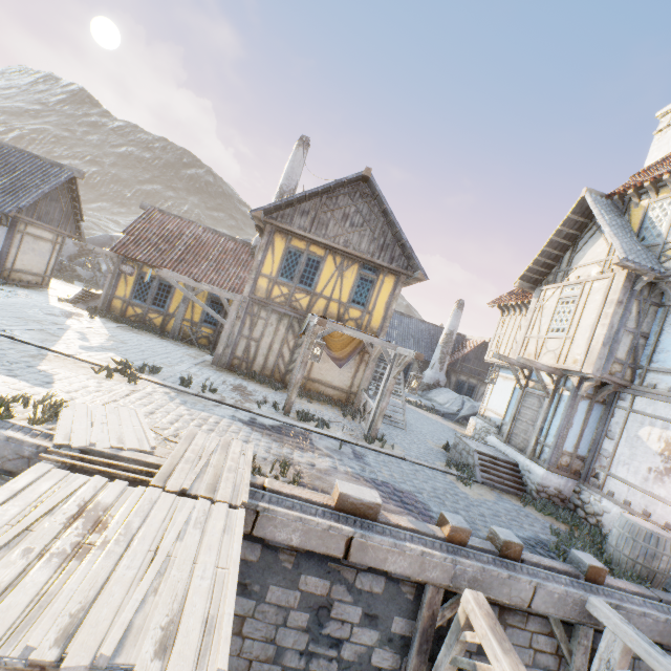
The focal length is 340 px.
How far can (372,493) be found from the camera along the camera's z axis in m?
5.69

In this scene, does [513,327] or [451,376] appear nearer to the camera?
[513,327]

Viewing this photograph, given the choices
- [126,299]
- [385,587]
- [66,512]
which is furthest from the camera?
[126,299]

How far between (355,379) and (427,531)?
8.34m

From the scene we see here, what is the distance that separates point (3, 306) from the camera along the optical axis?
36.2ft

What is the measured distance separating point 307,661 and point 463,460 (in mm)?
7601

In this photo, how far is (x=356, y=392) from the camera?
13.8 m

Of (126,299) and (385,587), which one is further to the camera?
(126,299)

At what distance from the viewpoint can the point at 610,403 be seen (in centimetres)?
959

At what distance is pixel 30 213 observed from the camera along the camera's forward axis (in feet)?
49.7

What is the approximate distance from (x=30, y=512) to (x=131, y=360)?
7.62 metres

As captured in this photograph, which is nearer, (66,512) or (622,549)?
(66,512)

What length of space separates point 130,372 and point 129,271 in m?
8.52

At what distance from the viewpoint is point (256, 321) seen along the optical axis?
13211mm

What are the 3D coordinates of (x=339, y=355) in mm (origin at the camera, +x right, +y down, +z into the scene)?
(146, 816, 13391)

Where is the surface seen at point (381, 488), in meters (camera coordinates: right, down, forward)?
(0.96, 3.21, 7.06)

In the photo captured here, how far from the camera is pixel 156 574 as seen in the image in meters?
2.95

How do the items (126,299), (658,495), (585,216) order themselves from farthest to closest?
(126,299), (585,216), (658,495)

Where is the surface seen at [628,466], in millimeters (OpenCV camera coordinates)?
(7527, 3353, 8617)

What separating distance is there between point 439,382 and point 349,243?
48.8 ft

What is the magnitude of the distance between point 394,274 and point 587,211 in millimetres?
6829

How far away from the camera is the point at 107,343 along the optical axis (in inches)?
431

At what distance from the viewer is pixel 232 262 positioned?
55.7 feet
